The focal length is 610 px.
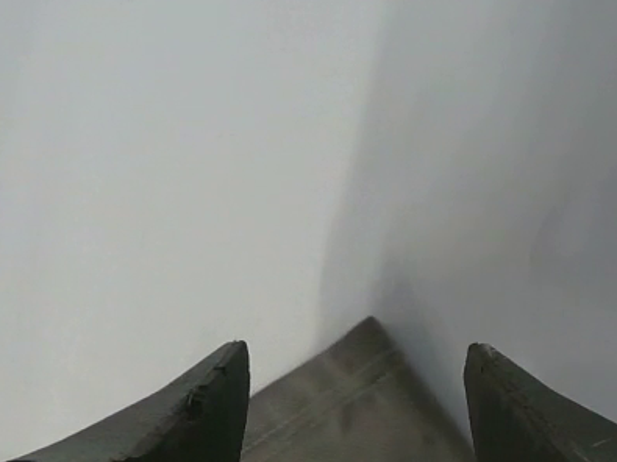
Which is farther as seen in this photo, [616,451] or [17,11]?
[17,11]

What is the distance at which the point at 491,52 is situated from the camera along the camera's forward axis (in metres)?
0.188

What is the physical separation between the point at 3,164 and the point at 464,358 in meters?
0.261

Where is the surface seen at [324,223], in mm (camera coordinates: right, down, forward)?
(6, -2, 214)

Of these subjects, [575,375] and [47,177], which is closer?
[575,375]

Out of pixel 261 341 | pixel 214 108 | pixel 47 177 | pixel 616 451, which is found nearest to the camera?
pixel 616 451

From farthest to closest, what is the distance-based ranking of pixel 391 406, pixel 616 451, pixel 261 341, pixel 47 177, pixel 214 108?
pixel 47 177 → pixel 214 108 → pixel 261 341 → pixel 391 406 → pixel 616 451

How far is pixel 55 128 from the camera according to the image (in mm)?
306

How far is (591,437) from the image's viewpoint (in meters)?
0.082

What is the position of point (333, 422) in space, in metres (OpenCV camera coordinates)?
(0.008, 0.063, 0.197)

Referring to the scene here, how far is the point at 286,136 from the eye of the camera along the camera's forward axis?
22.8 cm

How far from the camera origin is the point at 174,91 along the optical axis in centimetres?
26.4

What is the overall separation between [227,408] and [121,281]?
0.157 m

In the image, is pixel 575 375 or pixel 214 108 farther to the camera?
pixel 214 108

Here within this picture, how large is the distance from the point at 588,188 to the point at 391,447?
97 millimetres

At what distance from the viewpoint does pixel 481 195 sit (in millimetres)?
183

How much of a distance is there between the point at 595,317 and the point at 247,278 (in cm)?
12.3

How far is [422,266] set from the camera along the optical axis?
190 millimetres

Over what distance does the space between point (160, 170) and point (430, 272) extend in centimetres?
13.0

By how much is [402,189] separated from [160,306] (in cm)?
11.5

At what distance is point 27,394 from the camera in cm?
29.7

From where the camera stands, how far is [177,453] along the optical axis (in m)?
0.092

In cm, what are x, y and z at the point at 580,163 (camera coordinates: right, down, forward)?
(7.6, -1.9, 16.8)
